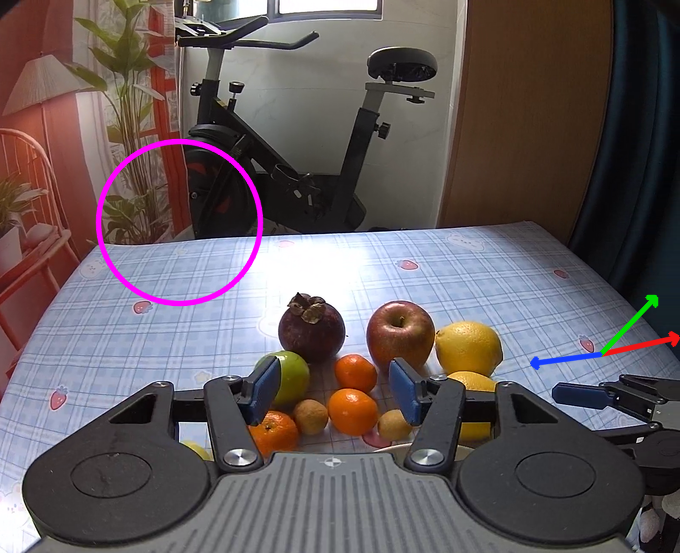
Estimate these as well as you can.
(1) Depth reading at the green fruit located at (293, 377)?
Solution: approx. 238mm
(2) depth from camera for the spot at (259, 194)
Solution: approx. 1157mm
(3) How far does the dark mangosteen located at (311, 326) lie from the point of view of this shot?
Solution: approx. 267mm
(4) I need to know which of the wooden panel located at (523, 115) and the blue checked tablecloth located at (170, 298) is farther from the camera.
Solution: the wooden panel
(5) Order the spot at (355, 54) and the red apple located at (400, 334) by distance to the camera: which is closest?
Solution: the red apple located at (400, 334)
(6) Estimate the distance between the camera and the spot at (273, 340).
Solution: approx. 316mm
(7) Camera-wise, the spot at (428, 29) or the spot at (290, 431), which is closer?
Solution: the spot at (290, 431)
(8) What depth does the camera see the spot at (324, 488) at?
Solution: approx. 51mm
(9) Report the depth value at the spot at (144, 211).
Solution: approx. 879mm
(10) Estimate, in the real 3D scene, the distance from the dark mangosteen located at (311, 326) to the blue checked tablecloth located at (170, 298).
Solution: approx. 211mm
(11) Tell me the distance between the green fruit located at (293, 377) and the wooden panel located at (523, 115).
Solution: approx. 621mm
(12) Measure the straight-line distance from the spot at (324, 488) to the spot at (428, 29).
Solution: approx. 1335mm
